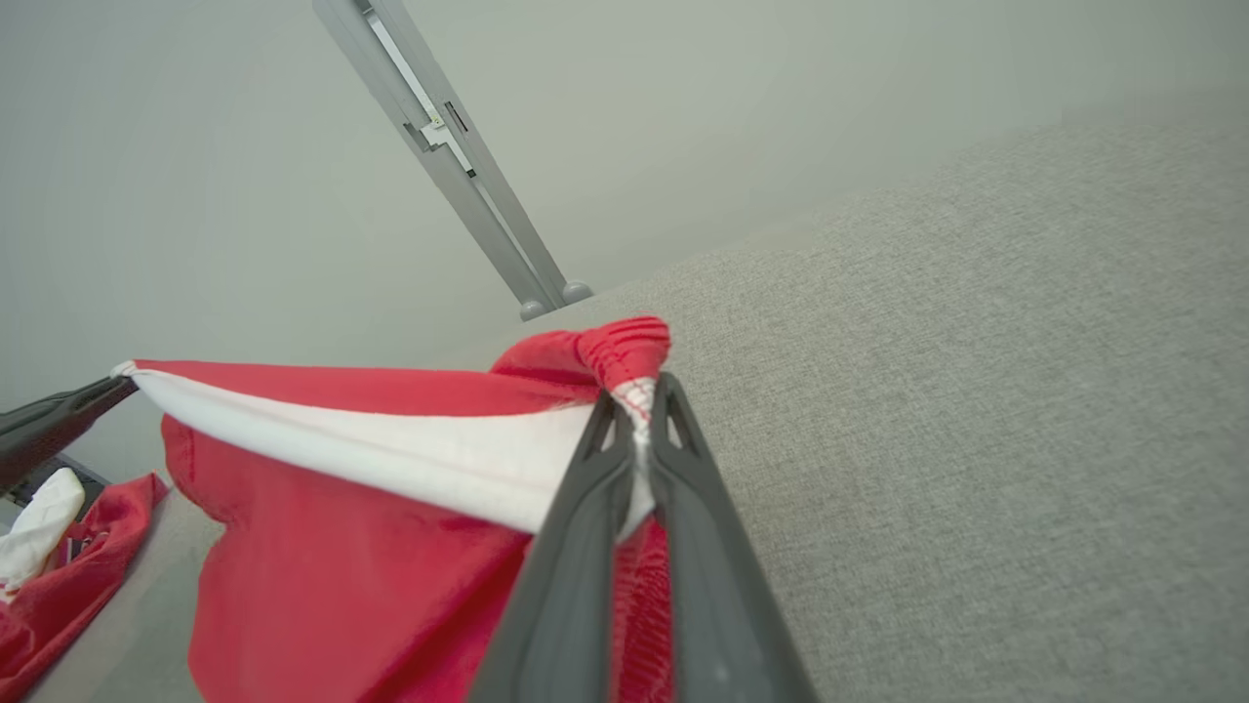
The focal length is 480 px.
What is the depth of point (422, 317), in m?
0.695
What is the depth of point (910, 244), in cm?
24.6
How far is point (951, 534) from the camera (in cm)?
14.1
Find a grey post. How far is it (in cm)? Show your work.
Position in the image: (468, 186)
Edges: (422, 166), (477, 129)
Span in the image = √((477 − 422)² + (166 − 129)²) = 66 px
Real span ≈ 8.1 cm
Depth = focal length × real span / span in the image = 480 × 8.1 / 66 = 58.9 cm
